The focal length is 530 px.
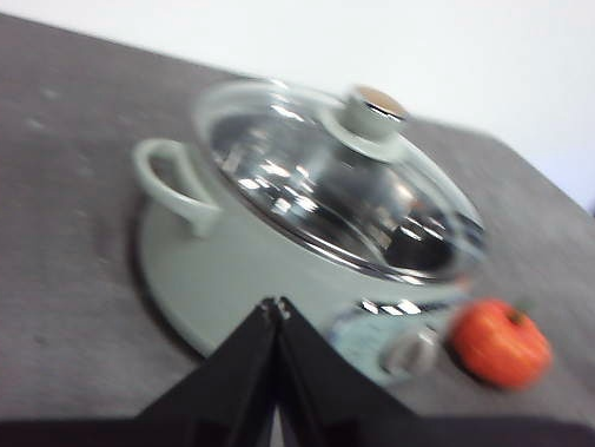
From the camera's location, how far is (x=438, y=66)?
105.0 centimetres

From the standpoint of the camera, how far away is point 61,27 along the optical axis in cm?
71.9

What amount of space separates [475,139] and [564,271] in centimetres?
44.2

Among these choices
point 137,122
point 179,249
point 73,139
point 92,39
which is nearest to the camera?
point 179,249

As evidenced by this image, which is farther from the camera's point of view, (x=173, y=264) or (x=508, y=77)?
(x=508, y=77)

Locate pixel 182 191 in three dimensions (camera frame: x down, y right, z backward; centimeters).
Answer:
(-2.0, -7.3, -33.4)

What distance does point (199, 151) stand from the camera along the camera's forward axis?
33.0cm

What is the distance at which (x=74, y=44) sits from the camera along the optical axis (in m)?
0.693

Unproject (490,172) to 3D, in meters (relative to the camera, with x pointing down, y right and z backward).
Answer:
(-0.093, 0.352, -0.994)

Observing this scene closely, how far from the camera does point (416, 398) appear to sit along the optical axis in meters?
0.443

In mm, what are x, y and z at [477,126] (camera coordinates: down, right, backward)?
(-214, 398, -1199)

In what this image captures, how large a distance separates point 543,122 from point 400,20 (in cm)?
53.1

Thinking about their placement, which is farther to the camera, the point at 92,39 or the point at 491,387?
the point at 92,39

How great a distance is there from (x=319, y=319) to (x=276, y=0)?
2.149 ft

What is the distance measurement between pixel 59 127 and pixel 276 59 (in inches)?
18.34

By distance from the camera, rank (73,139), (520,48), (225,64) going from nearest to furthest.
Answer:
(73,139)
(225,64)
(520,48)

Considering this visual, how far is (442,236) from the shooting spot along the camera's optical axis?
439 millimetres

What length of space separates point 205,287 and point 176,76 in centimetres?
49.8

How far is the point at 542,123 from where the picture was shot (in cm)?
128.0

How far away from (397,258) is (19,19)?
58.0 cm

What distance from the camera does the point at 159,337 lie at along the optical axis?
37.8 centimetres

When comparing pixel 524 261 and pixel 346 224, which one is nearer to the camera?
pixel 346 224

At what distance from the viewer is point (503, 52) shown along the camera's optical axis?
3.541 feet
